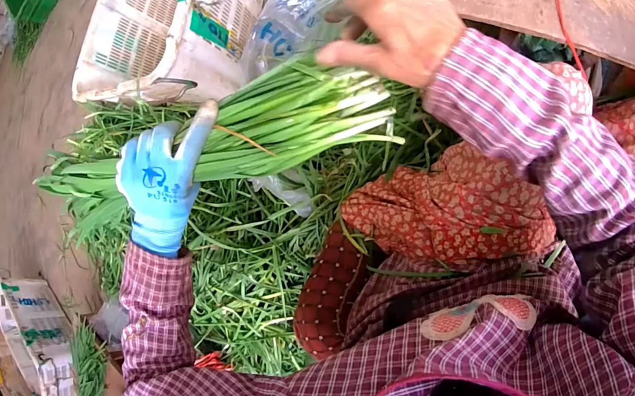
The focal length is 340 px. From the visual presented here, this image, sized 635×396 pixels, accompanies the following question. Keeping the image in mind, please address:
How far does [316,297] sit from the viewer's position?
1.621ft

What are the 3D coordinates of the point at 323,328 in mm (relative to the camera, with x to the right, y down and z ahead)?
(5, 188, 461)

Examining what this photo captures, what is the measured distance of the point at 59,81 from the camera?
1429 millimetres

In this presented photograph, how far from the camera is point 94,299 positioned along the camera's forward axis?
4.038 feet

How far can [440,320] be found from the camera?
0.933ft

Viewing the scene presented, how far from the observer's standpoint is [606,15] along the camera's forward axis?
0.27 metres

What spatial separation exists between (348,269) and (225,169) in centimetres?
27.6

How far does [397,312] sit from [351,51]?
0.31m

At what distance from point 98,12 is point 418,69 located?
1.03 m

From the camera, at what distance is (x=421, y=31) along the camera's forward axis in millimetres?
204

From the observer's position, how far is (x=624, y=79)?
53.0 cm

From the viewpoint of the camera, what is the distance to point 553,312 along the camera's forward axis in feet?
0.88

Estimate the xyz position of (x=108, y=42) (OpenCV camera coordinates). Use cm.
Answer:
(-66.3, -43.6, 81.6)

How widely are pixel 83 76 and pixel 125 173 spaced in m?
0.74

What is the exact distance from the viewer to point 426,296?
15.24 inches

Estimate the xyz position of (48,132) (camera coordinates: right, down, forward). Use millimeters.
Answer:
(-1653, -297, 1551)

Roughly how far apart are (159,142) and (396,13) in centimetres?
23.8
